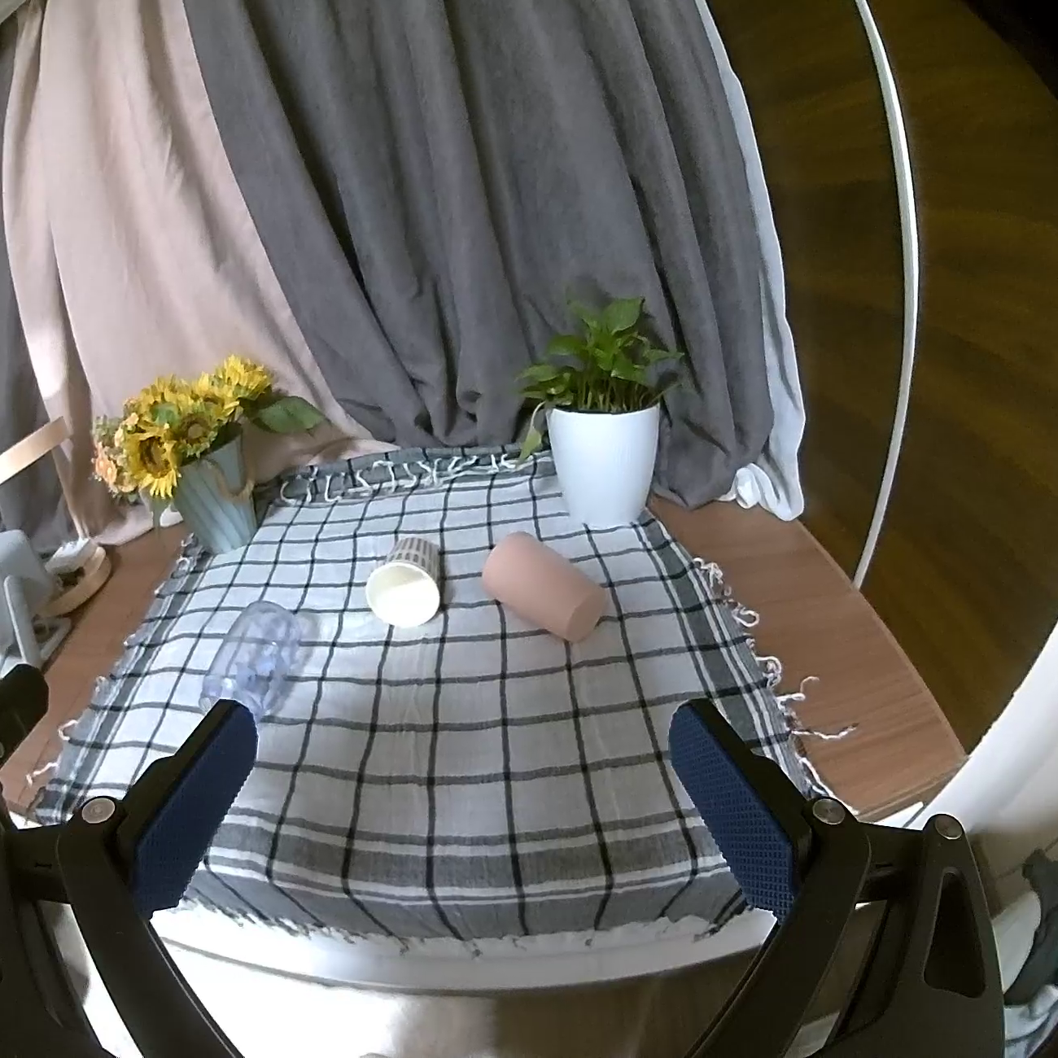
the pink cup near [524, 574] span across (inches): 3
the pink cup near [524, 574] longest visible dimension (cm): 12
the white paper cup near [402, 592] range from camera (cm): 49
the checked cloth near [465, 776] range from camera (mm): 351
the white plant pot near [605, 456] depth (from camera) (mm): 540
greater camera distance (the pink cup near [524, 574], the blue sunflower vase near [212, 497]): blue sunflower vase
